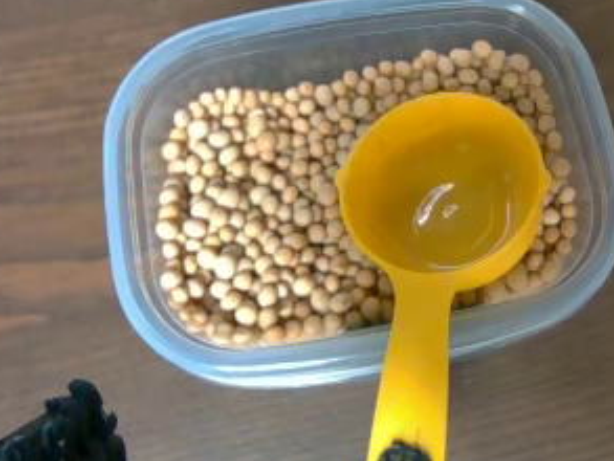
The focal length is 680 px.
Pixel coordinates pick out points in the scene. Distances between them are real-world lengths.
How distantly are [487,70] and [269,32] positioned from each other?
78 millimetres

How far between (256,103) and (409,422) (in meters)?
0.129

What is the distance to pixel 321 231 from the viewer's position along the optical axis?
0.240 metres

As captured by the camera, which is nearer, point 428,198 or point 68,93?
point 428,198

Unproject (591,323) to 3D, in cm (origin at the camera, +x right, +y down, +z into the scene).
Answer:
(11.6, 3.8, 26.4)

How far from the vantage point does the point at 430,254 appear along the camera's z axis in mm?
220

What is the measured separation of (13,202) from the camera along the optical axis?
30.1 cm

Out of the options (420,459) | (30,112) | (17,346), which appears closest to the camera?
(420,459)

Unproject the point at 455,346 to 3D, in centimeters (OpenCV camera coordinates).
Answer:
(4.5, 3.5, 20.0)

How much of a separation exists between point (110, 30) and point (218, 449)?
18.4 centimetres

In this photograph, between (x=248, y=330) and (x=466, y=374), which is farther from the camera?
(x=466, y=374)

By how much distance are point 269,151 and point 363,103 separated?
39mm

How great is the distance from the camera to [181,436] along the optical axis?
274mm

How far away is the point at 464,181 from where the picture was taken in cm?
22.8

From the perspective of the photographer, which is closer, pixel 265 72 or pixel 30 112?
pixel 265 72

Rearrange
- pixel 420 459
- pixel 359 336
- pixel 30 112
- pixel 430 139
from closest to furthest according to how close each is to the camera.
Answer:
1. pixel 420 459
2. pixel 359 336
3. pixel 430 139
4. pixel 30 112

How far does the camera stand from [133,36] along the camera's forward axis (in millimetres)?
313

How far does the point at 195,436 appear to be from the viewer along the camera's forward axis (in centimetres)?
27.3

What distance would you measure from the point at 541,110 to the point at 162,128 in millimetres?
131

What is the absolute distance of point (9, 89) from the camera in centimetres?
31.3

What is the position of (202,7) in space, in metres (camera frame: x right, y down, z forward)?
(-0.046, -0.100, 0.313)

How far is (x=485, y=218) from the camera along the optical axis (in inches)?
8.67

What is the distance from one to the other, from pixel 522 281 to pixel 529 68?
0.077 m
